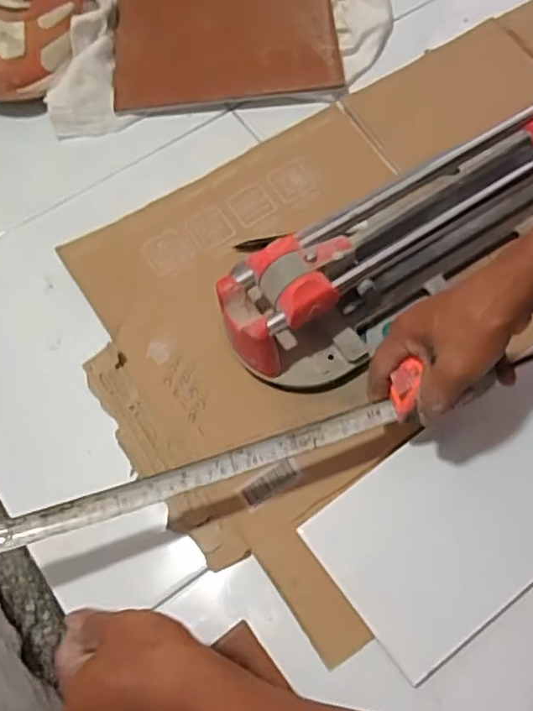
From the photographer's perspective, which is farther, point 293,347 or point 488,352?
point 293,347

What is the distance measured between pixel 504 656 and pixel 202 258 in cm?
45.7

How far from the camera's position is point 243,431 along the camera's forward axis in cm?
57.5

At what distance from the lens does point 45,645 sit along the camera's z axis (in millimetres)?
549

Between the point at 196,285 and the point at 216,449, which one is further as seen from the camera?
the point at 196,285

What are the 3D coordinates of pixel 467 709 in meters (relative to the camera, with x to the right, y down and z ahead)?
(0.155, 0.272, 0.455)

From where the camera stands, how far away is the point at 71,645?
1.398 ft

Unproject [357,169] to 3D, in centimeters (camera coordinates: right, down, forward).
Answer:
(10.1, -19.4, 67.9)

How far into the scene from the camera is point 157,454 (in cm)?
56.7

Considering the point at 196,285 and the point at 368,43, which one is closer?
the point at 196,285

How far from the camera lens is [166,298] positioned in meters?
0.642

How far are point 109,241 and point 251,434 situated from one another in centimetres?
24.9

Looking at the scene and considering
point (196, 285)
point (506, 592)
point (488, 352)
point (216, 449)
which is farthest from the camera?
point (196, 285)

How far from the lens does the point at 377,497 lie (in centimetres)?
52.9

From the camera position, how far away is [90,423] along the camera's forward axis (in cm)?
59.8

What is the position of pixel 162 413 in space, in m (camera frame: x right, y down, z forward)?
(-0.089, 0.055, 0.584)

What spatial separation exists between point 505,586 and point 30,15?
0.747 meters

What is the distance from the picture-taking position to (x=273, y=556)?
523 millimetres

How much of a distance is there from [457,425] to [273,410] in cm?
16.8

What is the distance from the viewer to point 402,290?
1.979 feet

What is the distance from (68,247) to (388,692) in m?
0.497

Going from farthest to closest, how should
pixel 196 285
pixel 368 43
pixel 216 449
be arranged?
pixel 368 43 > pixel 196 285 > pixel 216 449

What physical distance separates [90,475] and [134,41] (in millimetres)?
509
